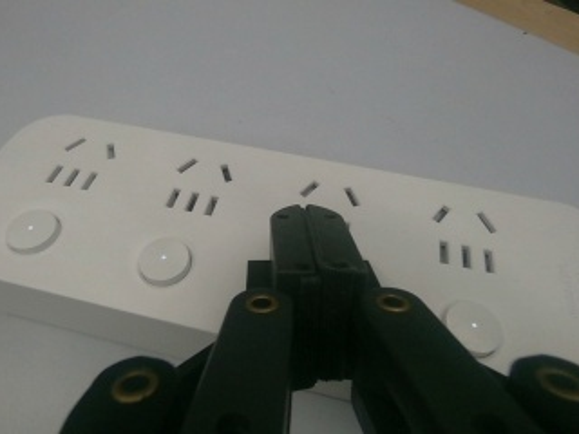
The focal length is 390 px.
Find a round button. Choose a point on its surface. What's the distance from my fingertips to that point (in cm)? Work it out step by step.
Where the fingertips would meet: pixel (291, 239), depth: about 11.2 cm
Round button: pixel (35, 226), depth: about 11.6 cm
Ahead = object depth - fingertip depth = 11.6 - 11.2 = 0.4 cm
Right of the fingertips: about -7.6 cm
Down from the fingertips: about -0.3 cm
Straight-line distance = sqrt(ahead^2 + right^2 + down^2) = sqrt(0.4^2 + (-7.6)^2 + (-0.3)^2) = 7.6 cm
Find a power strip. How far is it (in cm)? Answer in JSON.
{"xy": [102, 232], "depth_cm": 11.7}
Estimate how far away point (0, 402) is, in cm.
11.9
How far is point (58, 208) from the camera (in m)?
0.122
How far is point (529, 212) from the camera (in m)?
0.123
